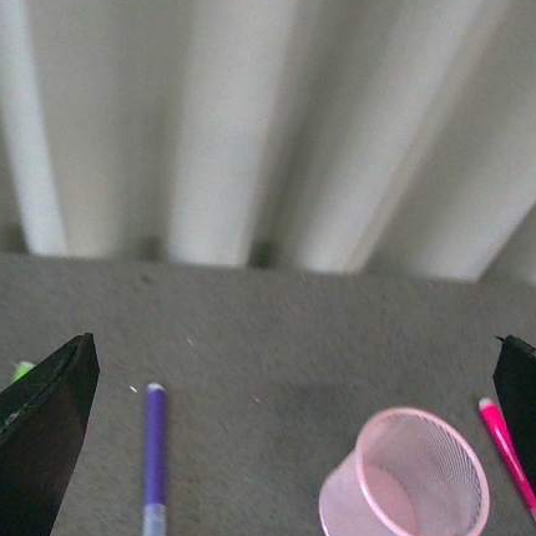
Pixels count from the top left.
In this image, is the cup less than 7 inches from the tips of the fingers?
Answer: Nope
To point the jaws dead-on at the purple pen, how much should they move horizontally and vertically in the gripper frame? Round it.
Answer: Left 3 inches, down 9 inches
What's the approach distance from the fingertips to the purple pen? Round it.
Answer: Around 8 inches
